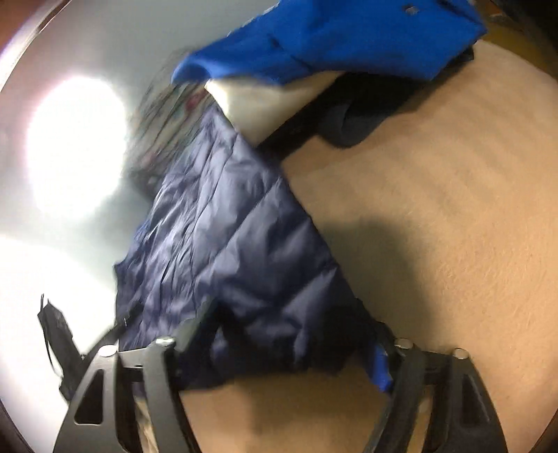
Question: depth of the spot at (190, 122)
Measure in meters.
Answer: About 0.855m

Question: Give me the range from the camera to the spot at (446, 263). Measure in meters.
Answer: About 0.073m

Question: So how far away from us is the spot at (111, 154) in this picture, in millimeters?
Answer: About 829mm

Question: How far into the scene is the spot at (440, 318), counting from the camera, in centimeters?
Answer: About 6.7cm

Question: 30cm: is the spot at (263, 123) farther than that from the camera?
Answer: No

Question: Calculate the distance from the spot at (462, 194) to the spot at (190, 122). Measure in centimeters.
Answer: About 107.9cm

